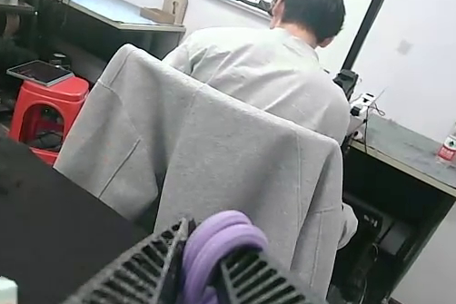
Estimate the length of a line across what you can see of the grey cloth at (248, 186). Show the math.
Real span ≈ 59.0 cm
Opposite edges: (81, 109), (342, 230)
Span in pixels = √((342 − 81)² + (230 − 109)²) = 288 px
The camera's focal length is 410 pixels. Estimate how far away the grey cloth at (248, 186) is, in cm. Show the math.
Distance from the camera = focal length × real span / span in pixels = 410 × 59.0 / 288 = 84.0 cm
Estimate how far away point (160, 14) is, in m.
2.604
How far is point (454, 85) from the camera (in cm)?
189.4
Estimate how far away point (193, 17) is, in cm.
265.7
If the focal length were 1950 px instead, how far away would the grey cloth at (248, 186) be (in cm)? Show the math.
Distance from the camera = focal length × real span / span in pixels = 1950 × 59.0 / 288 = 399.5 cm
